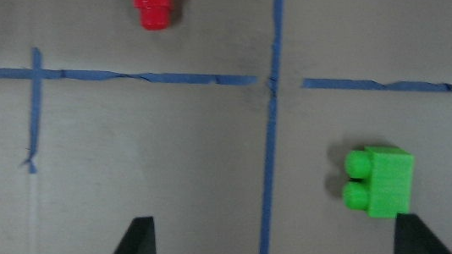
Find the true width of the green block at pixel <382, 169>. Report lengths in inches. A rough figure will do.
2 inches
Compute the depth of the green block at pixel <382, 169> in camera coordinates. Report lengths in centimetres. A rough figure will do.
37 centimetres
